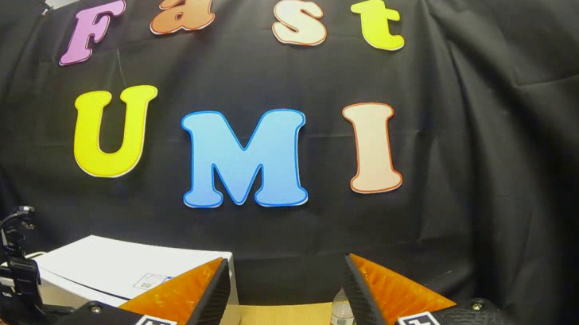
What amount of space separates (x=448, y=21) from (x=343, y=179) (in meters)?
0.834

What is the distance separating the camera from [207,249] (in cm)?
65.0

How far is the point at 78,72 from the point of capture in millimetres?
603

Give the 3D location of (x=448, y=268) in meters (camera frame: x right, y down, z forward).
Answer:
(0.547, 0.417, 0.677)

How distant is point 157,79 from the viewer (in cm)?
65.7

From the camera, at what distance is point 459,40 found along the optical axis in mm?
684

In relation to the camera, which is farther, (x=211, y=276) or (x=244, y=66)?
(x=244, y=66)

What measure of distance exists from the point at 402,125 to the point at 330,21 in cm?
47.8

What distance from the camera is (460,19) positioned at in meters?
0.649

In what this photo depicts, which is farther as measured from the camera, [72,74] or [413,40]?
[413,40]

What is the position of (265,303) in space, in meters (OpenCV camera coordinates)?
(-0.066, 0.463, 0.629)

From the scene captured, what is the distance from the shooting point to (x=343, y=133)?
72.5 cm

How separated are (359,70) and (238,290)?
0.846 metres

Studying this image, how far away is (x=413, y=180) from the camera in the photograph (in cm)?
73.2

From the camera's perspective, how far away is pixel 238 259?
0.650m

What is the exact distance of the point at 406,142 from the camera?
743 mm

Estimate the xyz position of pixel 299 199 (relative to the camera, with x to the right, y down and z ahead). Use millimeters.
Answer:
(28, 117, 693)

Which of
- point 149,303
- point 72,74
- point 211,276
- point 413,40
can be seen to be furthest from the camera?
point 413,40

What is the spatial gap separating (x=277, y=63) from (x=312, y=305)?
2.668 feet

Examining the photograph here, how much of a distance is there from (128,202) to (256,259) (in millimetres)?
414

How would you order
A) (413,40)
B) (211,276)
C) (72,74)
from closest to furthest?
1. (211,276)
2. (72,74)
3. (413,40)

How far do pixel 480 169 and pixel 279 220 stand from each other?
2.182 feet

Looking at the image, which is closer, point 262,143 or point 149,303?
point 149,303
